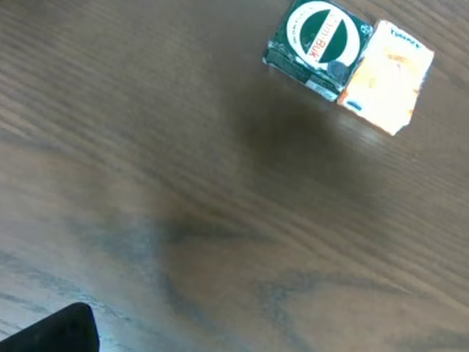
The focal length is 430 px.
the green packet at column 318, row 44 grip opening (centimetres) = 6.1
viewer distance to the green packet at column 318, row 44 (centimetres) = 30.6
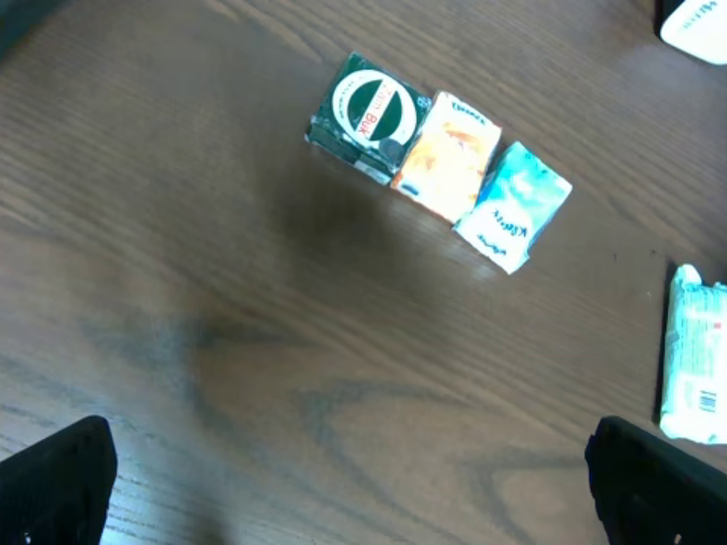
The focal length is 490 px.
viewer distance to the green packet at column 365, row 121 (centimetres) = 30.5
